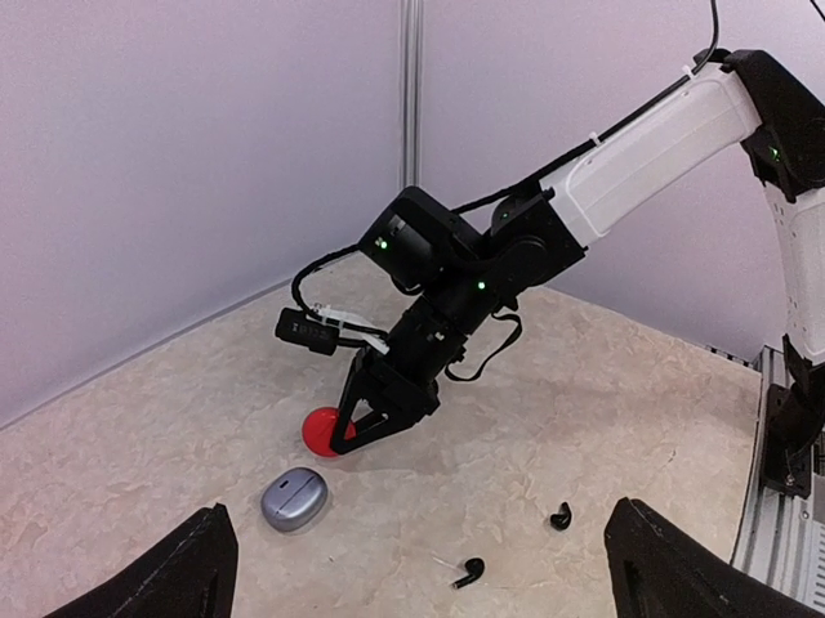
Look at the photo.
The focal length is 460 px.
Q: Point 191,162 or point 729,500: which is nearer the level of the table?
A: Point 729,500
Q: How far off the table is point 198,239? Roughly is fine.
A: Approx. 4 in
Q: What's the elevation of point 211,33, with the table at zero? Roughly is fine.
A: Approx. 16 in
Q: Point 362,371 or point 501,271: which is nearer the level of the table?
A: Point 362,371
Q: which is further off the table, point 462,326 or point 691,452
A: Point 462,326
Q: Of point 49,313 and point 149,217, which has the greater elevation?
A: Point 149,217
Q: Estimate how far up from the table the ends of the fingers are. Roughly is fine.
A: Approx. 10 in
